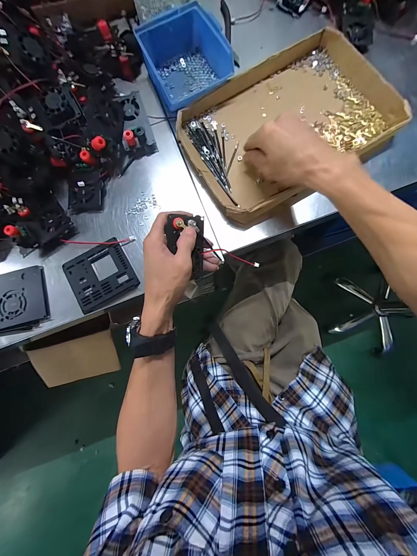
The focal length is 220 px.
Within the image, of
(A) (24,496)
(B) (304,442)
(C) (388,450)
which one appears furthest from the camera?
(A) (24,496)

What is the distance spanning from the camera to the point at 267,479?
24.8 centimetres

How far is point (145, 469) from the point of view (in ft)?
0.966

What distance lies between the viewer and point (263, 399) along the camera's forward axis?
1.291 feet

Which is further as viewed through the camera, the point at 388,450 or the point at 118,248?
the point at 388,450

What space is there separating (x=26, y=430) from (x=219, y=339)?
1.338m

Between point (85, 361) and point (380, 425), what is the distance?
1.352 m

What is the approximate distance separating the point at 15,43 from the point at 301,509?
2.217ft

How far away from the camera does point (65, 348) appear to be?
0.833 meters

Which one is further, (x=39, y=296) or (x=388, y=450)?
(x=388, y=450)

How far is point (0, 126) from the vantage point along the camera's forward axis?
0.321m

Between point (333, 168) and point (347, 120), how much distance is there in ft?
0.690

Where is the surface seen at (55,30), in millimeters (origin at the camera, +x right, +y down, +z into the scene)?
(-275, -446, 391)

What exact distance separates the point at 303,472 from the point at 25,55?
0.680 m

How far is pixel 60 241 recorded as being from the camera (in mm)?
350

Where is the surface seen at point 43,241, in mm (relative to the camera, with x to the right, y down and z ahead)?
(-265, -58, 350)

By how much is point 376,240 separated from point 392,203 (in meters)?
0.043

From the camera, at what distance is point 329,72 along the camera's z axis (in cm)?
39.6

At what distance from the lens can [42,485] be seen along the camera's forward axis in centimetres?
119.7

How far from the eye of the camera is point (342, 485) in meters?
0.220

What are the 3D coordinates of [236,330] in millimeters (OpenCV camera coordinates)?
(61, 115, 475)

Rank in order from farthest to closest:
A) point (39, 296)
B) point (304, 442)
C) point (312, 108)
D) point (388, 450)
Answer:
1. point (388, 450)
2. point (312, 108)
3. point (39, 296)
4. point (304, 442)
